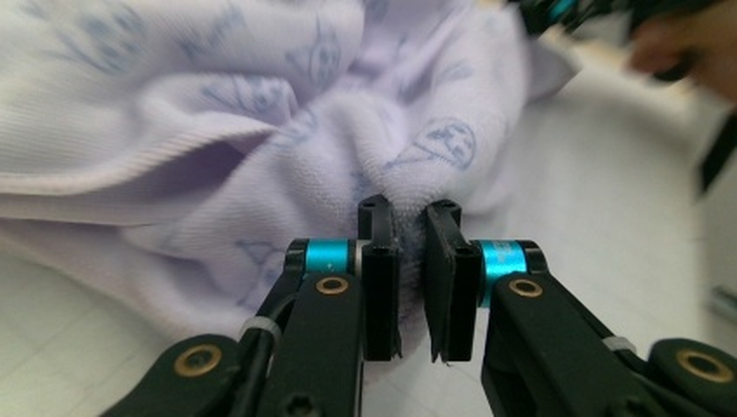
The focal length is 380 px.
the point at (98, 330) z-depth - 13.3 cm
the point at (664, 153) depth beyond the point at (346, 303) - 24.6 cm
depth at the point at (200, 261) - 13.2 cm
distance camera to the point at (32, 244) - 12.6 cm
